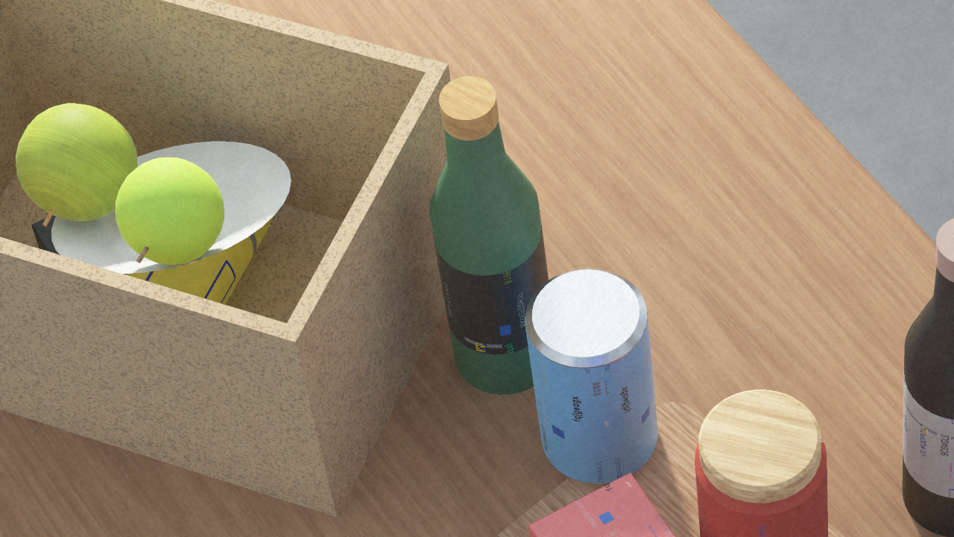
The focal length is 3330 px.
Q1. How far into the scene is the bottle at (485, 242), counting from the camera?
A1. 1.80 meters

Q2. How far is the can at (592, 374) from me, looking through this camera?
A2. 1.78 meters

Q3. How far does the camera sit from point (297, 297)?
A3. 1.97 meters

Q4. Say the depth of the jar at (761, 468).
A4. 1.71 meters

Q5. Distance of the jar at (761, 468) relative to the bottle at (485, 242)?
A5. 0.21 meters

